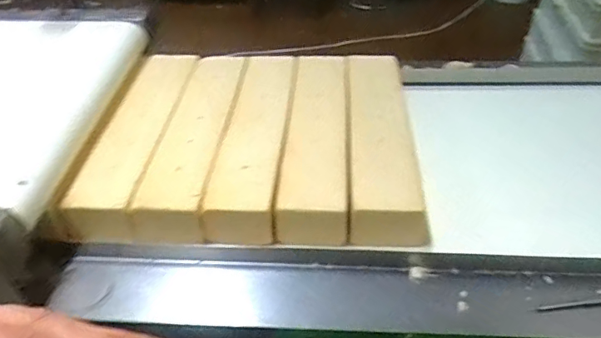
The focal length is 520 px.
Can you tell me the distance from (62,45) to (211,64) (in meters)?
0.227

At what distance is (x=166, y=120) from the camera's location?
70.2 centimetres

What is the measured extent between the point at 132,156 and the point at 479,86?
564mm

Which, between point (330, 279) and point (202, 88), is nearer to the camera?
point (330, 279)

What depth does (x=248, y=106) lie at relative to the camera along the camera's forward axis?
71.0cm

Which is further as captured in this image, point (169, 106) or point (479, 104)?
point (479, 104)

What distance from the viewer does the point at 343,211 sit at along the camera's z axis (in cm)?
55.1

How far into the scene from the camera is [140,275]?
0.565 m

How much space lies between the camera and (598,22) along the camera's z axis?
181.1cm

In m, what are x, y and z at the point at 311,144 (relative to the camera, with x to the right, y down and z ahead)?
(0.014, -0.031, 0.645)

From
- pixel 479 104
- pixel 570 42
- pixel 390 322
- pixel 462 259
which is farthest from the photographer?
pixel 570 42

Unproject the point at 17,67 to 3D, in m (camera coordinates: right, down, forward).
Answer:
(-0.425, -0.152, 0.780)

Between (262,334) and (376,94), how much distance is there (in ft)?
1.199

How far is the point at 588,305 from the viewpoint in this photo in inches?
19.97

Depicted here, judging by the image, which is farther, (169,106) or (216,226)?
(169,106)

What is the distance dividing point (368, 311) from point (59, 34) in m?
0.629

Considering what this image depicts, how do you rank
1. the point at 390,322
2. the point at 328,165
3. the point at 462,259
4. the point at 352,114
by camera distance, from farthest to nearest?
the point at 352,114, the point at 328,165, the point at 462,259, the point at 390,322

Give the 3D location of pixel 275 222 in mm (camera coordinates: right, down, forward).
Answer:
(-28, 59, 566)

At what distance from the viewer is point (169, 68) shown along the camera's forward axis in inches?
30.83

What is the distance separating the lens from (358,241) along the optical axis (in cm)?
59.1

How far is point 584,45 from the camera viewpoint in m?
1.981

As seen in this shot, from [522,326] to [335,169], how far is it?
25.8cm

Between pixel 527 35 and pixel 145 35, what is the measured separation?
1.800m
